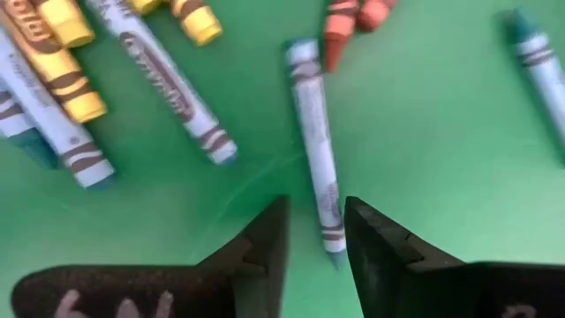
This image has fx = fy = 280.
How far from the camera would you say the teal crayon at <18, 129> is (millimetres)? Reply in plain English. Approximately 72 mm.
How far from the camera would you say the orange-yellow crayon at <338, 21> is (millimetres)? Reply in plain English. Approximately 89 mm.
In end-effector terms, how much left/right and up/down until the tool tip points at the orange-yellow crayon at <338, 21> (millimetres)? Reply in plain English. Jog 6 mm to the right and 65 mm up.
Do I correct left or right to get aligned with the teal crayon at <18, 129>? Reply in plain English. Left!
